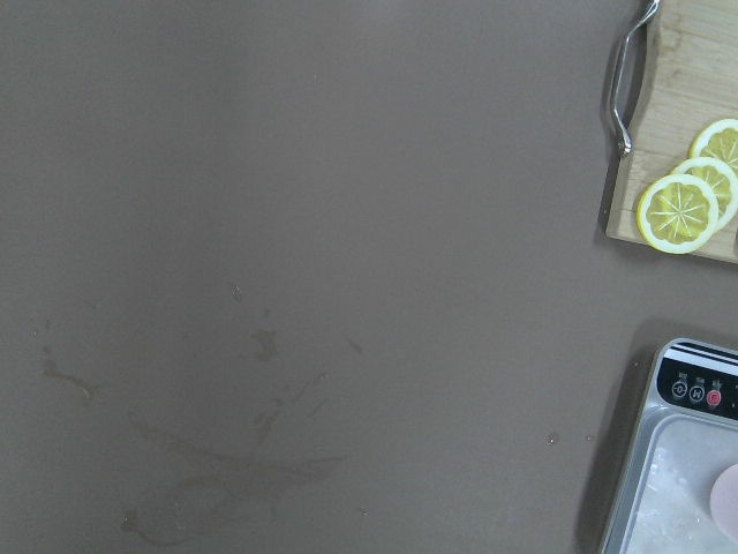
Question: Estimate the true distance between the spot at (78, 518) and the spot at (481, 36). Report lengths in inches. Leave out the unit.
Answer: 17.9

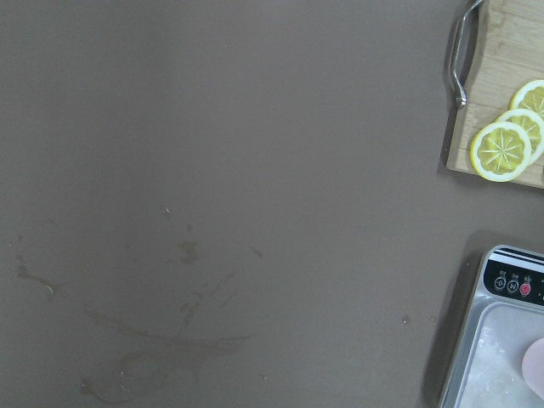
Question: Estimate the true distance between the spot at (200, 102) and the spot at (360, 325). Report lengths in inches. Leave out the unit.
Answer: 10.7

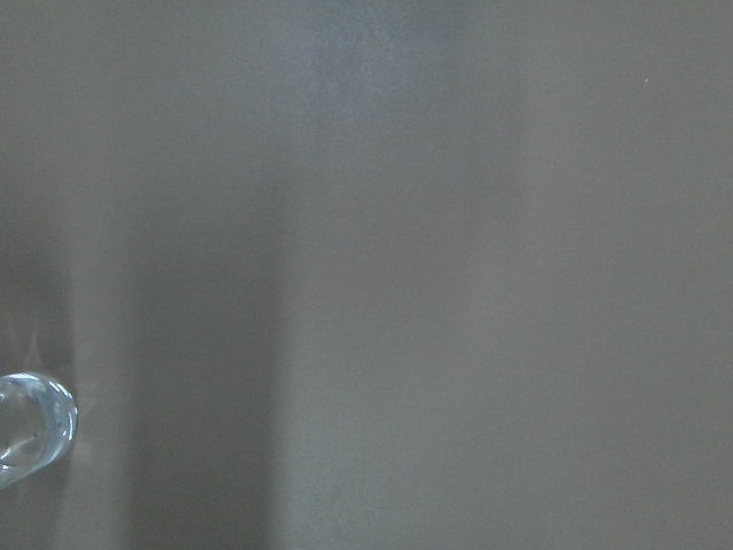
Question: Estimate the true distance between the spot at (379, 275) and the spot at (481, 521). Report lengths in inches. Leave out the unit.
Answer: 6.8

